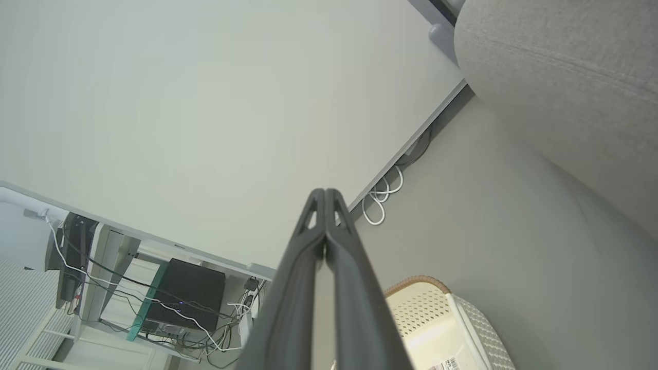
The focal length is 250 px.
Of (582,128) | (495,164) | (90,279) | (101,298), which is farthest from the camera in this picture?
(101,298)

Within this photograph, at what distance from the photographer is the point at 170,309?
156.7 centimetres

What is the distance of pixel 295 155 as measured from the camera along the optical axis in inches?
27.96

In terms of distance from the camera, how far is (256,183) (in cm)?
74.9

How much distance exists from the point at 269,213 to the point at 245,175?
159 mm

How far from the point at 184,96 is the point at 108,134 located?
0.762 ft

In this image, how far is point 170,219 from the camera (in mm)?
785

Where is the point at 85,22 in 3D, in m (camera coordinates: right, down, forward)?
(-0.493, -0.330, 0.480)

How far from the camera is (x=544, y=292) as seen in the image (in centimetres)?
39.0

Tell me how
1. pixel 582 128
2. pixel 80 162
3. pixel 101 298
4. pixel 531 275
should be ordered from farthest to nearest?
pixel 101 298, pixel 80 162, pixel 531 275, pixel 582 128

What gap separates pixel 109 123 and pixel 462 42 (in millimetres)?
769

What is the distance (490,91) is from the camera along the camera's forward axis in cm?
31.2

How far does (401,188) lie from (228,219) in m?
0.56

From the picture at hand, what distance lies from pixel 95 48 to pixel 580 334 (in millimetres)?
1007

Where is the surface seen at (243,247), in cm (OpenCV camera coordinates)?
(-29.6, 23.0, 89.6)

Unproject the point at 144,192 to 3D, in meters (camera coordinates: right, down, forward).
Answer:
(-0.531, 0.026, 0.721)

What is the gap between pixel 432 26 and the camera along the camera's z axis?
0.57 m

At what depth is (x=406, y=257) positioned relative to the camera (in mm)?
657

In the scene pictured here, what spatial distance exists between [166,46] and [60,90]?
27.9 cm

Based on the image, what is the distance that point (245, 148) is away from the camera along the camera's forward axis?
0.68 m

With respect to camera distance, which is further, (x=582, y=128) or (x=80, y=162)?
(x=80, y=162)

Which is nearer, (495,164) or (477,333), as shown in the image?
(477,333)

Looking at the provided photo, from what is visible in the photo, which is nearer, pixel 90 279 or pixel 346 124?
pixel 346 124
